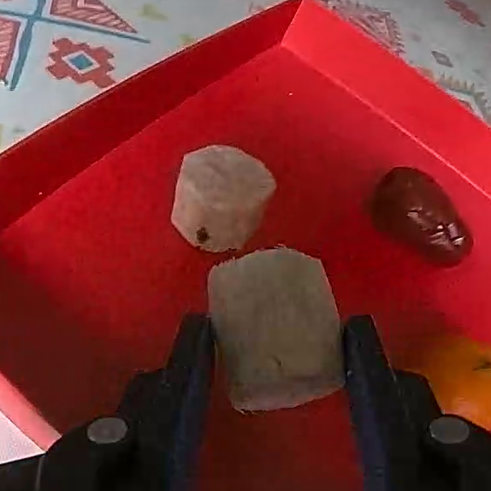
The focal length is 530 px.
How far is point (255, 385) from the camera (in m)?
0.110
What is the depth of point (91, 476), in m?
0.067
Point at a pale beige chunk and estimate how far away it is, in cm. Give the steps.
Position in the image: (273, 309)
Edges: (259, 251), (296, 405)
Size in pixels = sqrt((296 - 259)^2 + (405 - 251)^2) = 158 px
Actual size: about 3.8 cm
Depth = focal length * actual size / size in pixels = 530 * 3.8 / 158 = 12.7 cm
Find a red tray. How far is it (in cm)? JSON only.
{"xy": [50, 274], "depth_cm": 14.3}
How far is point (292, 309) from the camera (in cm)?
11.9
